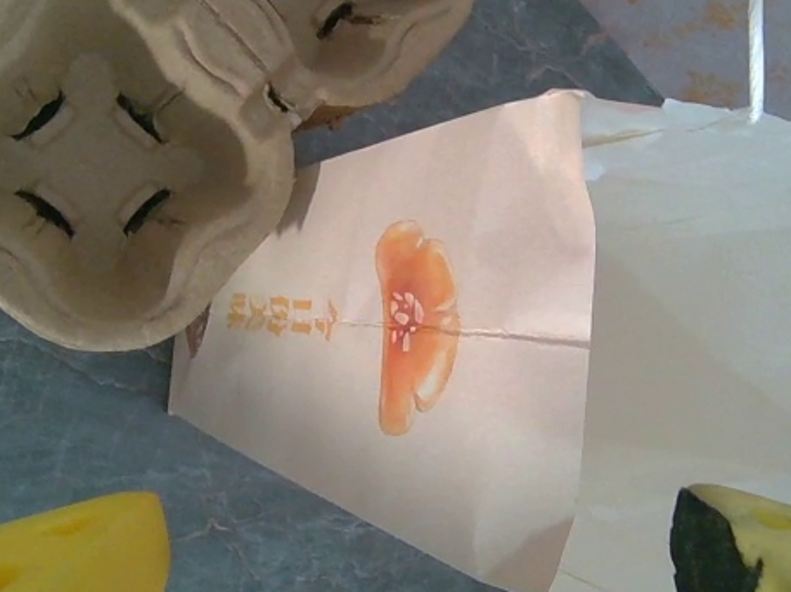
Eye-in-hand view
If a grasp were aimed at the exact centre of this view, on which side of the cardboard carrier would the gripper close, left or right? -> right
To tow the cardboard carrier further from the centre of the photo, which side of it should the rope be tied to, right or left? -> left
